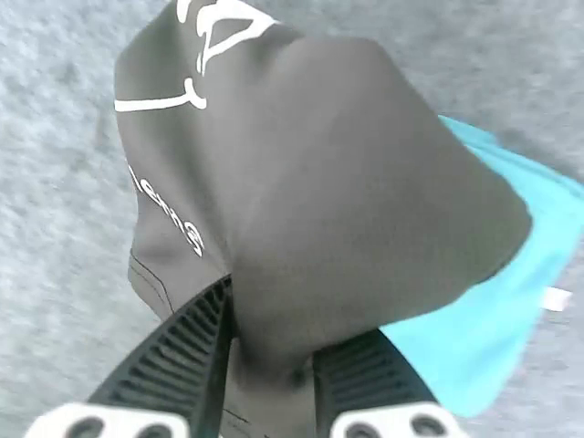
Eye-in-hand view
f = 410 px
Let me know the depth of the teal shirt at (x=511, y=275). 233 millimetres
Of the surface at (x=206, y=307) and the surface at (x=498, y=421), which sits deeper in the scene? the surface at (x=498, y=421)
Which is more close to camera, the surface at (x=3, y=55) or the surface at (x=495, y=106)? the surface at (x=3, y=55)
